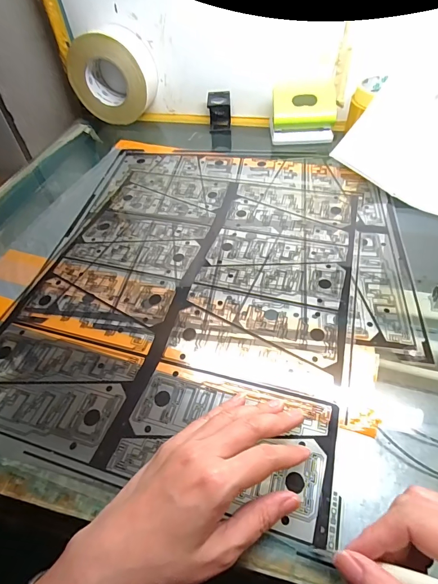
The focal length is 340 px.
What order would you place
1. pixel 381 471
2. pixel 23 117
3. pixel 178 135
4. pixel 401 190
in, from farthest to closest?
pixel 23 117 → pixel 178 135 → pixel 401 190 → pixel 381 471

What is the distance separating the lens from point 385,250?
1.280 ft

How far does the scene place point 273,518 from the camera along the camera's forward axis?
0.218 metres

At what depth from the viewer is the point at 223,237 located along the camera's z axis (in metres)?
0.421

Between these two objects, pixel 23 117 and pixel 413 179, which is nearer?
pixel 413 179

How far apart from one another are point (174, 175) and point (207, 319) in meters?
0.280

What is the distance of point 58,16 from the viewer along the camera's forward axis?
0.570 m

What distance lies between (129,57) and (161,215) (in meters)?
0.311

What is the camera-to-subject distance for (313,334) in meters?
0.321

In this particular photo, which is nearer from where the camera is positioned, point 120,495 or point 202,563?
point 202,563

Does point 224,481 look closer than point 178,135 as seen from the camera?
Yes

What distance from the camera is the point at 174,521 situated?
0.193 metres

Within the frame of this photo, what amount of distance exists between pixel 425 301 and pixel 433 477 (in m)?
0.239

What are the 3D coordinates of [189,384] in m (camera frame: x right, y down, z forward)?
(-0.026, 0.080, 0.296)

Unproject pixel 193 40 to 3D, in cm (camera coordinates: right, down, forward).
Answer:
(-4.3, -42.9, 58.2)

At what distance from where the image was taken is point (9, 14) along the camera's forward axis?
657 millimetres

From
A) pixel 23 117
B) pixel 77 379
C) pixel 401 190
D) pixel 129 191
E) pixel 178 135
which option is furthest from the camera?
pixel 23 117

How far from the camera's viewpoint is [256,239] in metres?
0.415

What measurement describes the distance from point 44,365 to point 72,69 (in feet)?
1.807

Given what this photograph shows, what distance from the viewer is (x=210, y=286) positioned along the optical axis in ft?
1.208

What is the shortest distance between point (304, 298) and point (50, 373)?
10.00 inches

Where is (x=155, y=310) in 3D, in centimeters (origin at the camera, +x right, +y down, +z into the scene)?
(-6.6, 1.9, 35.1)

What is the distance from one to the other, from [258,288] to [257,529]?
0.215m
